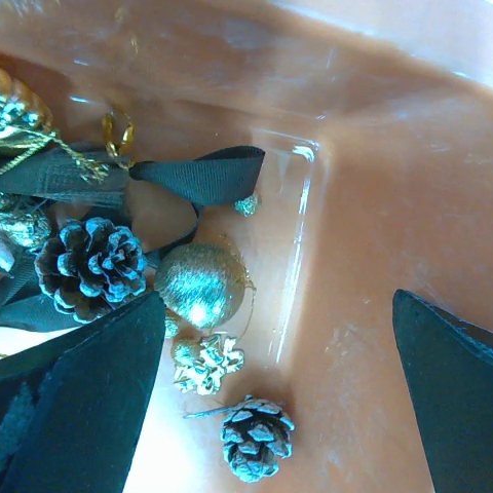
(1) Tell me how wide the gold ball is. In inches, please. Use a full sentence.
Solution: A grasp on the gold ball requires a jaw opening of about 1.5 inches.
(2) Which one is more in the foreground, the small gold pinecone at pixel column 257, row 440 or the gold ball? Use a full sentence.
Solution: Comparing the small gold pinecone at pixel column 257, row 440 and the gold ball, the smaller distance from the camera belongs to the gold ball.
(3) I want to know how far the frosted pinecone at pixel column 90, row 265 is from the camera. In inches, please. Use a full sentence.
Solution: From where the picture was taken, the frosted pinecone at pixel column 90, row 265 is about 6.0 inches away.
